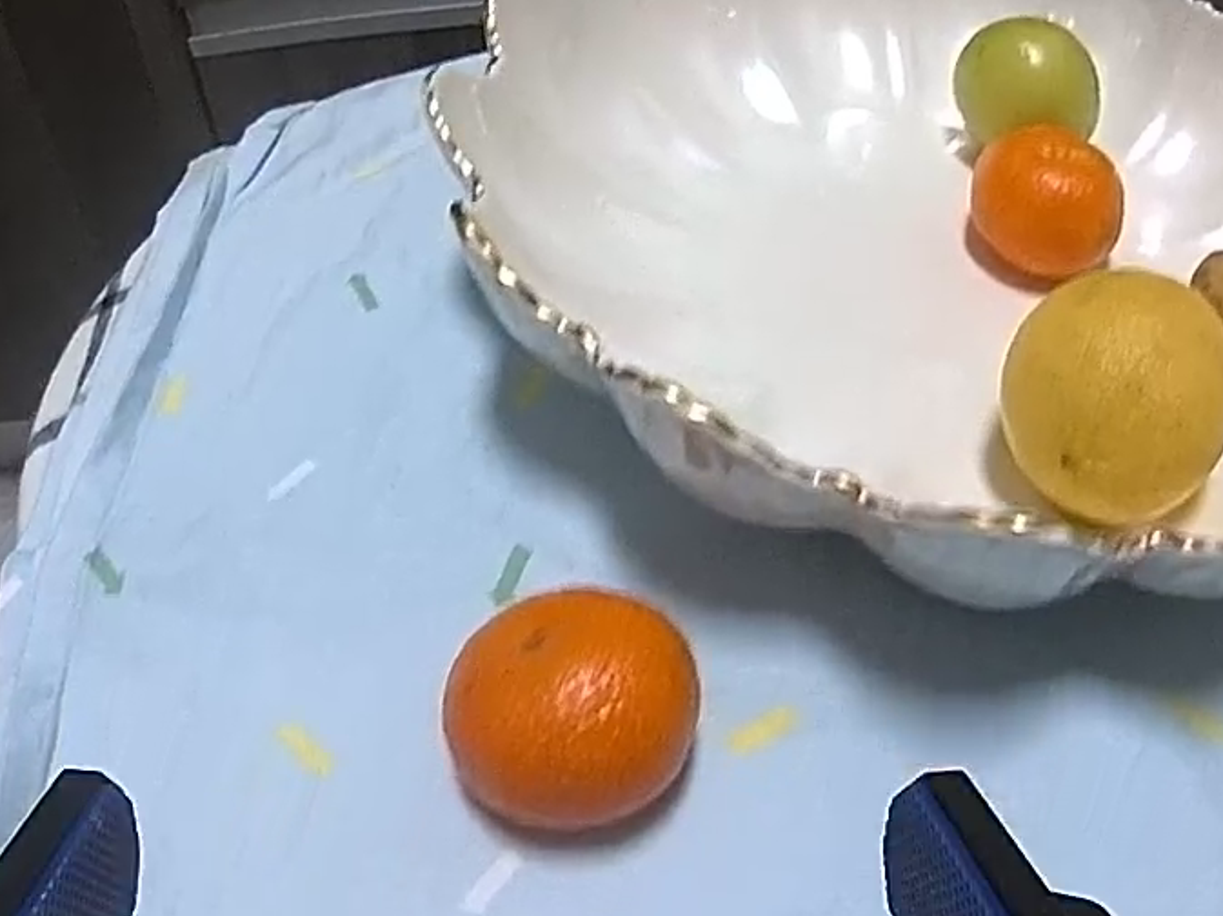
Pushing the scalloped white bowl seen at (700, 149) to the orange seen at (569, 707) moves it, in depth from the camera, closer
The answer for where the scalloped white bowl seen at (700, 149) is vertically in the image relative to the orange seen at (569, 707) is up.
